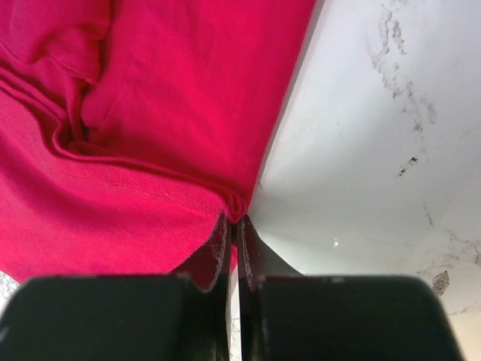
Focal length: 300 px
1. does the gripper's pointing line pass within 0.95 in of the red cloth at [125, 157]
nope
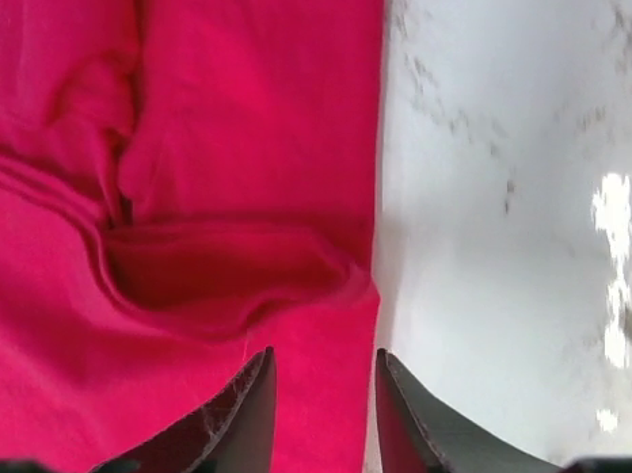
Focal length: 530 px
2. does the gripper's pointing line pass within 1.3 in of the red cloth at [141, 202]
nope
